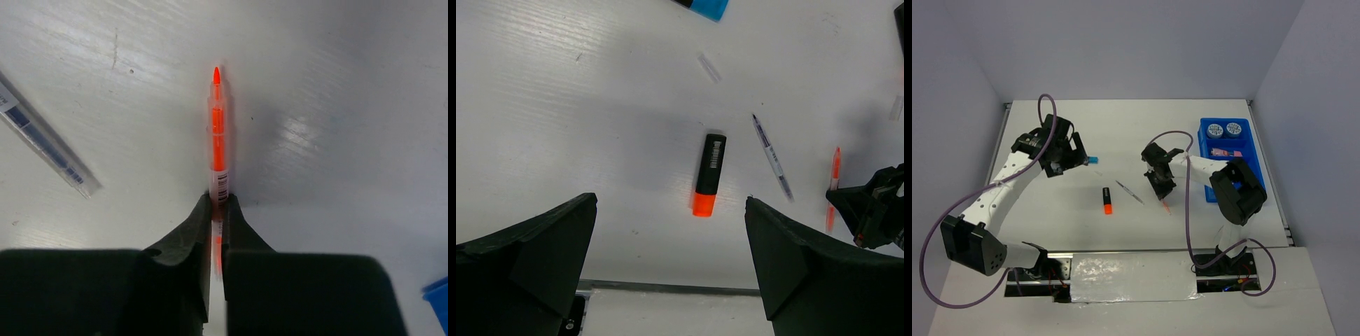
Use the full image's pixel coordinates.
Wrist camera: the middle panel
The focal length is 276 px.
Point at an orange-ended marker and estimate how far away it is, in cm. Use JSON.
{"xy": [709, 172], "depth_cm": 32.7}
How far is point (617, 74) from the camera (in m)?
0.276
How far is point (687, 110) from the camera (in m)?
0.306
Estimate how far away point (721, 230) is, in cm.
38.3
